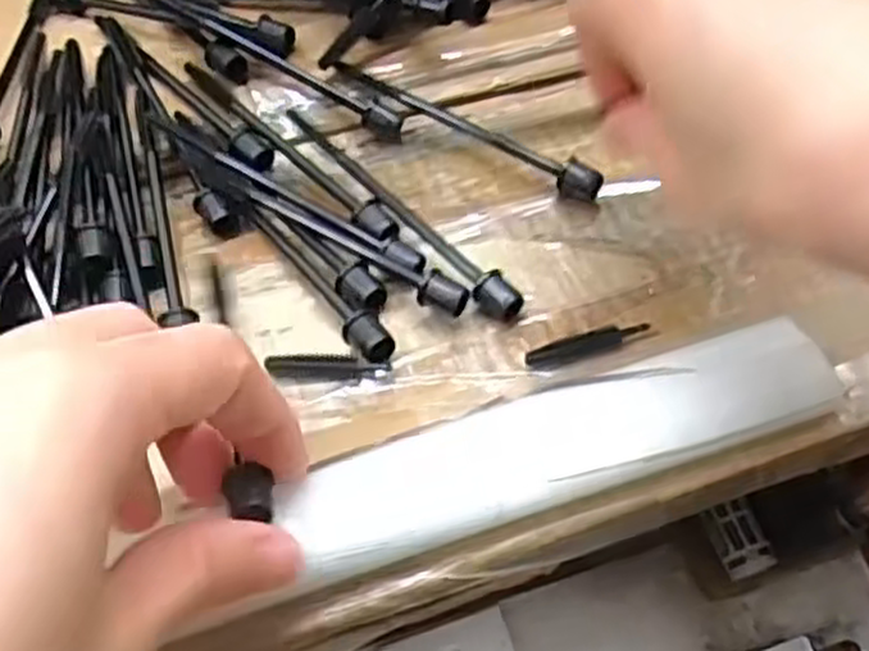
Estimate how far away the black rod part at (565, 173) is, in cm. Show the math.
Endpoints: (339, 61), (593, 202)
Physical size ≈ 9.2 cm
Size in the image = sqrt((593 - 339)^2 + (202 - 61)^2) = 291 px
Focal length ≈ 920 px
Distance = focal length * physical size / size in the image = 920 * 9.2 / 291 = 29.1 cm
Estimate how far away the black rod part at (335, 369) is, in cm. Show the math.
Endpoints: (265, 367), (391, 367)
Physical size ≈ 3.3 cm
Size in the image = 391 - 265 = 126 px
Distance = focal length * physical size / size in the image = 920 * 3.3 / 126 = 24.1 cm
